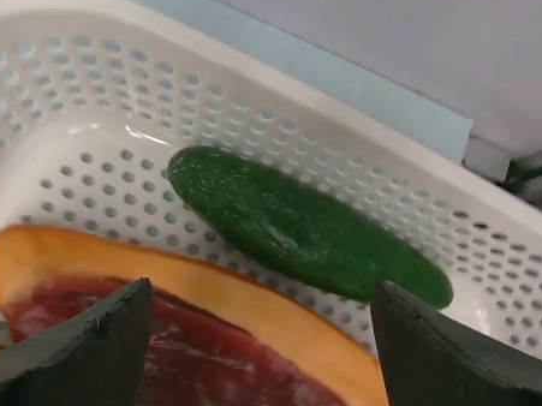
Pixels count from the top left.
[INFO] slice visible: Yes
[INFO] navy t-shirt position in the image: Not found
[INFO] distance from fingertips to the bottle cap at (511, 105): No bottle cap visible
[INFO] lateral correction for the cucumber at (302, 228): Right
